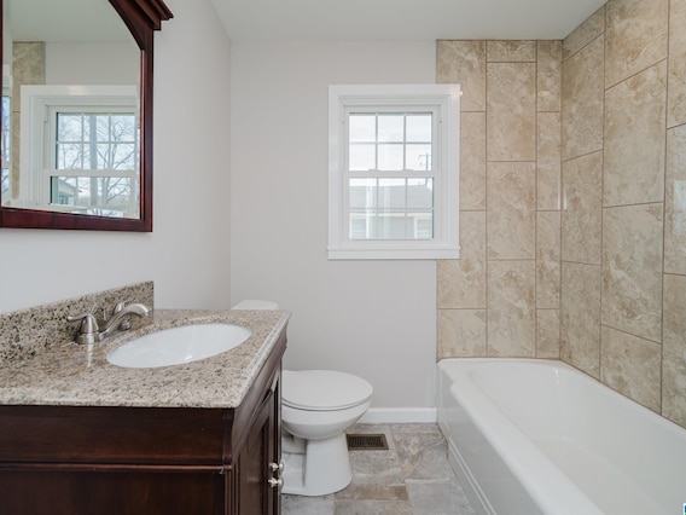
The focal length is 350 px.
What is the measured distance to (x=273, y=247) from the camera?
2308 millimetres

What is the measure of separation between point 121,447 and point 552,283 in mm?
2490

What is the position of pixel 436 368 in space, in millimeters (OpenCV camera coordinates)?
(607, 722, 2346)

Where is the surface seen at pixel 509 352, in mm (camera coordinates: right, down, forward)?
(1083, 622, 2376)

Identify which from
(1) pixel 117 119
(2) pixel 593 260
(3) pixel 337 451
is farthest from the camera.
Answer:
(2) pixel 593 260

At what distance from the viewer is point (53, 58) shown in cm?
85

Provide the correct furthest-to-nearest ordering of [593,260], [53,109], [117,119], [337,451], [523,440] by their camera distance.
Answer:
[593,260]
[337,451]
[523,440]
[117,119]
[53,109]

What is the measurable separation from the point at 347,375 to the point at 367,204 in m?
1.12

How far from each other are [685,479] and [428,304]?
1.32 meters

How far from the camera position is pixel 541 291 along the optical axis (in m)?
2.38

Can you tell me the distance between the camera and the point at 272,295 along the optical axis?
231cm

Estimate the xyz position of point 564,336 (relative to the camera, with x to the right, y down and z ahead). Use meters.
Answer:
(1.42, 0.51, 2.34)

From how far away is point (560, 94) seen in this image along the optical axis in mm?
2338

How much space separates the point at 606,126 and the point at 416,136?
104cm

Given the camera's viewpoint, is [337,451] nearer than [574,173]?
Yes

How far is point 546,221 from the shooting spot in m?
2.36

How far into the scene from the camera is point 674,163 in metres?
1.59

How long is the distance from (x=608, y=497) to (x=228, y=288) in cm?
218

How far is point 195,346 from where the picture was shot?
1.13 metres

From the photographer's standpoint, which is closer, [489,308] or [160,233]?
[160,233]

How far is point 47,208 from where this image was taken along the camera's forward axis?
83cm

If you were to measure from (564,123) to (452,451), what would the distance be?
6.83 feet

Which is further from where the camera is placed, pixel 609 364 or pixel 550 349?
pixel 550 349
